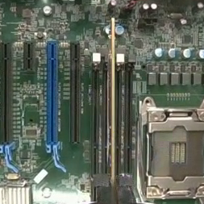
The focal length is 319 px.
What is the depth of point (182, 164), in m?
0.293
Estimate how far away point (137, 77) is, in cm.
29.2
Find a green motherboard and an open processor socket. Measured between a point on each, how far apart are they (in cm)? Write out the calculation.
Green motherboard: pixel (30, 117), depth ~ 28.7 cm
Open processor socket: pixel (176, 154), depth ~ 29.3 cm
Difference across the image ~ 13.8 cm
Depth difference = 29.3 - 28.7 = 0.6 cm
Straight-line distance = sqrt(difference across the image**2 + depth difference**2) = sqrt(13.8**2 + 0.6**2) = 13.8 cm
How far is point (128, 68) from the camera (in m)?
0.282
